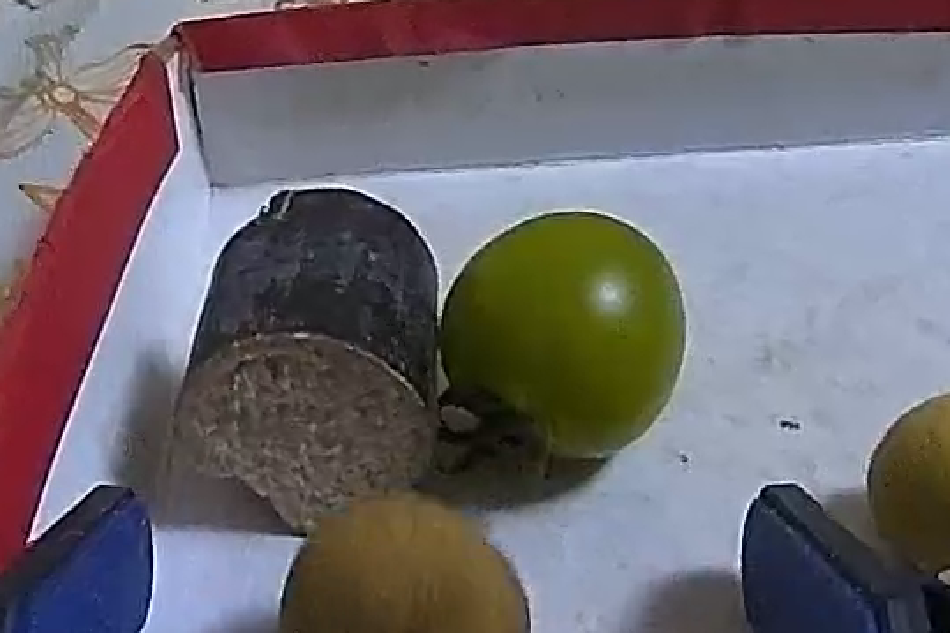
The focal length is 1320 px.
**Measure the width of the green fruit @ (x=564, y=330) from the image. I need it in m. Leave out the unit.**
0.033

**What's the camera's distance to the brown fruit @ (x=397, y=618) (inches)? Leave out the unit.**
5.3

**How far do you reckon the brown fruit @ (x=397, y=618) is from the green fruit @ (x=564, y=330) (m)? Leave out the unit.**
0.050

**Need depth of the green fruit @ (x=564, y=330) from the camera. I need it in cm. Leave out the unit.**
17.2

